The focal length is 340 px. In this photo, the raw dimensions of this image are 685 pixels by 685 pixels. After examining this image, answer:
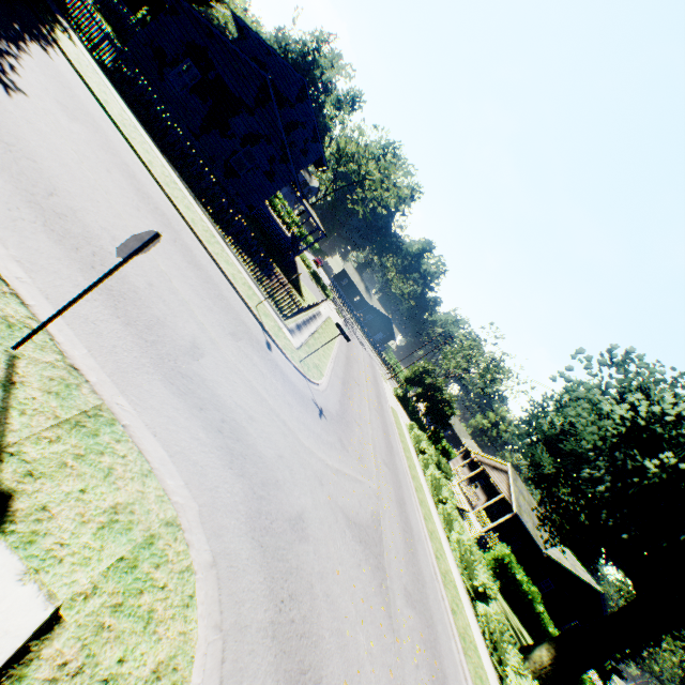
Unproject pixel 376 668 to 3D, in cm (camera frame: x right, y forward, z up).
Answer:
(67, 681, -648)

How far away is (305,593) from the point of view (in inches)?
248

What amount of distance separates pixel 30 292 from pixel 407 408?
48.1 meters

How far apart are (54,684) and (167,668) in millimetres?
1112

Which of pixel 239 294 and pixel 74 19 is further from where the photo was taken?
pixel 74 19

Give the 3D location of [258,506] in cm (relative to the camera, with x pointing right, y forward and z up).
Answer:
(-162, 660, -316)

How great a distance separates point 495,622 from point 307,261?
4174 cm

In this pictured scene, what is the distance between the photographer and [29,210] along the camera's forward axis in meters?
5.99

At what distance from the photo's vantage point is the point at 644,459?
13.3 meters

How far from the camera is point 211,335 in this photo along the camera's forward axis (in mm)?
9258

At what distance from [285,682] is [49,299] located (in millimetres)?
6553

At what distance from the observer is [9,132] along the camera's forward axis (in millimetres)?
6805

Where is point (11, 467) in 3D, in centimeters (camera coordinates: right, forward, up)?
(-330, 341, -124)

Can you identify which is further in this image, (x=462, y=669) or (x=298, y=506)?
(x=462, y=669)

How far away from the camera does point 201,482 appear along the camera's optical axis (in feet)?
18.6

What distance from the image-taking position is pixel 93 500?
3.91 m

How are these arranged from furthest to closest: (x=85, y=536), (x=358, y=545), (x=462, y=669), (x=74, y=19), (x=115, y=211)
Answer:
(x=74, y=19)
(x=462, y=669)
(x=358, y=545)
(x=115, y=211)
(x=85, y=536)

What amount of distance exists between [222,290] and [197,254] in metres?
1.57

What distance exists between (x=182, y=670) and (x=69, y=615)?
1394 mm

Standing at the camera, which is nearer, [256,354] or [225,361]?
[225,361]

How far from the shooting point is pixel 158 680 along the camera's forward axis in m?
3.42

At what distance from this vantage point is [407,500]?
58.0 feet

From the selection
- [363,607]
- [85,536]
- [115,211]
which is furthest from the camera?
[115,211]
